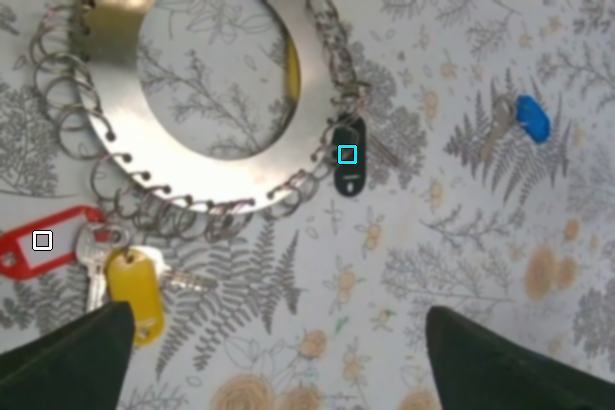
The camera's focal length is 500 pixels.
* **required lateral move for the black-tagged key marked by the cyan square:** Right
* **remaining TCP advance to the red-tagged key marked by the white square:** 6.1 centimeters
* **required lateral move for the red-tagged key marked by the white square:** Left
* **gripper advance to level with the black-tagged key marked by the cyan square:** 15.2 centimeters
